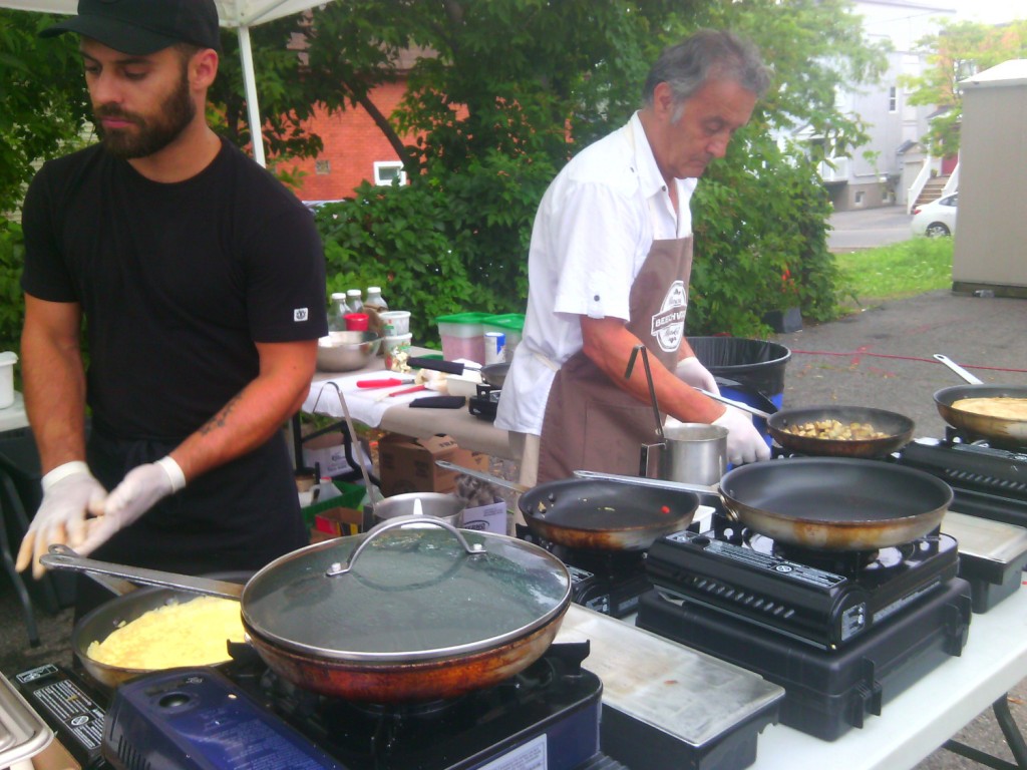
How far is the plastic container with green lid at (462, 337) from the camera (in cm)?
433.6
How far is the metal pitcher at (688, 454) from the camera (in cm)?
206.1
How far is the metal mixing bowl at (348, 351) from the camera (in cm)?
409.4
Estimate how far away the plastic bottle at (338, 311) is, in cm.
464.5
